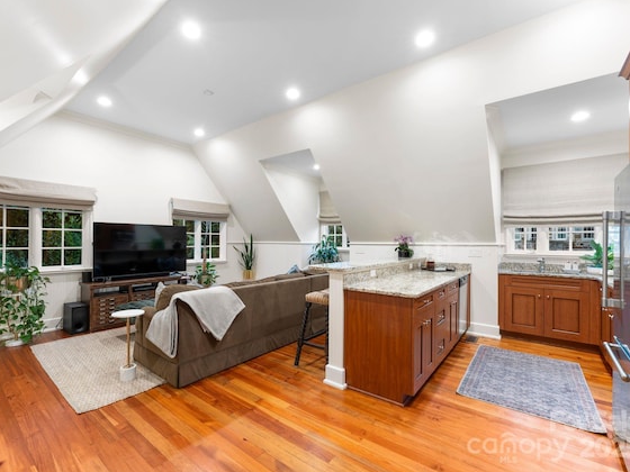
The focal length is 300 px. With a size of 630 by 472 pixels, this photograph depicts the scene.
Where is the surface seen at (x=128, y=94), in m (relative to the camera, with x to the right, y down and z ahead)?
(-2.45, -1.85, 3.89)

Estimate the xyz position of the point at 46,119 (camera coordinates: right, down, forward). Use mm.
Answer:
(-3896, -1689, 4261)

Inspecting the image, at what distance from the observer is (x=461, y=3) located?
2.43 meters

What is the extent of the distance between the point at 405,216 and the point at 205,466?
398cm

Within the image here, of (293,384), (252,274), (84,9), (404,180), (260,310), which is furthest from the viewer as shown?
(252,274)

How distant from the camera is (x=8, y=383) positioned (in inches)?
105

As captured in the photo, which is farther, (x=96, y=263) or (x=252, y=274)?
(x=252, y=274)

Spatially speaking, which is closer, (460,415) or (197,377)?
(460,415)

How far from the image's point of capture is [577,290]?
3727mm

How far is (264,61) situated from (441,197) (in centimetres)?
282

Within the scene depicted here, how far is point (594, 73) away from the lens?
266 centimetres

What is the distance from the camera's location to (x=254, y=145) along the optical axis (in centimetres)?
523

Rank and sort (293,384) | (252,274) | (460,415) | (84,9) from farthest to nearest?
(252,274), (293,384), (460,415), (84,9)

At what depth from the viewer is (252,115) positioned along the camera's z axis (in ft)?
14.9

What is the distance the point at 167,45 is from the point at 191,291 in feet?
7.81

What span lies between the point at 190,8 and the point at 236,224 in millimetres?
4980

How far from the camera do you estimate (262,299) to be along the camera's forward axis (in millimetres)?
3343

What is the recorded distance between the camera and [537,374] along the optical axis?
9.88ft

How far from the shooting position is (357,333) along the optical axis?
2.65m

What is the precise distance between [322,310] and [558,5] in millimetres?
3834

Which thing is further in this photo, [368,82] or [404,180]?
[404,180]

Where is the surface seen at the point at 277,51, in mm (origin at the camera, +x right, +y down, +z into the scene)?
(-377, -1828, 2975)

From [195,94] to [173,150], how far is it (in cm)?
227
